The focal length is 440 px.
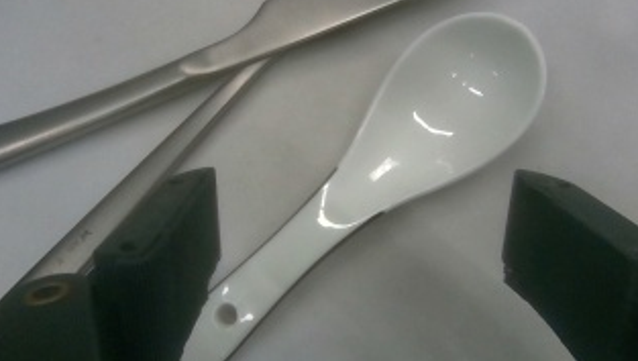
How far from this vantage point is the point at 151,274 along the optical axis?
0.07 metres

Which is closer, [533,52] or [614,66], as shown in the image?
[533,52]

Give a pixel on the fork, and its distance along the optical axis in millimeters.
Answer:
[198, 137], 145 millimeters

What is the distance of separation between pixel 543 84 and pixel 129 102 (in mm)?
128

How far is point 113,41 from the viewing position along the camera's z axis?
15.9 centimetres

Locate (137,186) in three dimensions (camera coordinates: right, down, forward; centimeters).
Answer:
(-5.7, 0.2, 14.1)

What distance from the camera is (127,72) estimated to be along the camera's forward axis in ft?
0.51

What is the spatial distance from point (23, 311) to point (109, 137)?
0.10 meters

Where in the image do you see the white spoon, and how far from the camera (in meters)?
[380, 160], 0.130 meters

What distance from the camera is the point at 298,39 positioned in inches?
5.72

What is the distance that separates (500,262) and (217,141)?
95mm

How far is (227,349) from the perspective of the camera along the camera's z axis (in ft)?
0.40

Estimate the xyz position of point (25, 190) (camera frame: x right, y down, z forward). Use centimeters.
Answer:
(-9.6, 0.3, 14.4)

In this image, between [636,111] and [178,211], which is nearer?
[178,211]

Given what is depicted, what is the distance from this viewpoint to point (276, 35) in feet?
0.48

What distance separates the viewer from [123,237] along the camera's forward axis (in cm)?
7.1

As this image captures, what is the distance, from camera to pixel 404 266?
132 mm

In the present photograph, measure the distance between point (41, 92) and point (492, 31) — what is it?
15.1 cm

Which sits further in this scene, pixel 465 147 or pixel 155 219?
pixel 465 147
